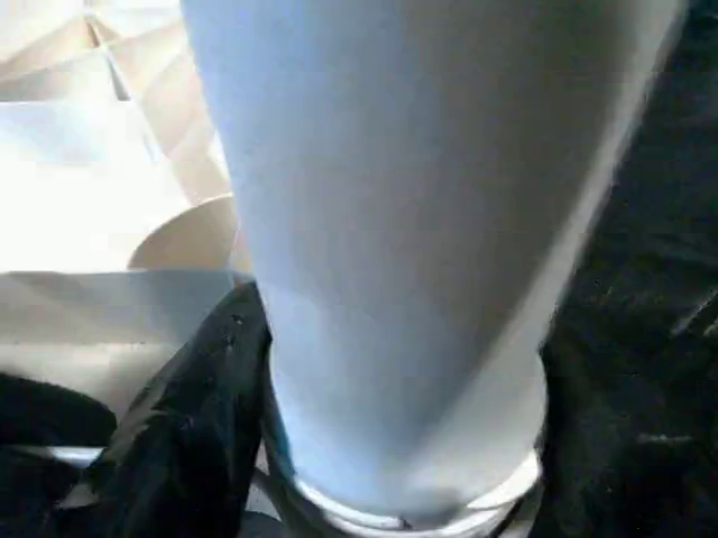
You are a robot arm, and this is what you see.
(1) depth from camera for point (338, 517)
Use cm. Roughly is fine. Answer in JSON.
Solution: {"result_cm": 8}
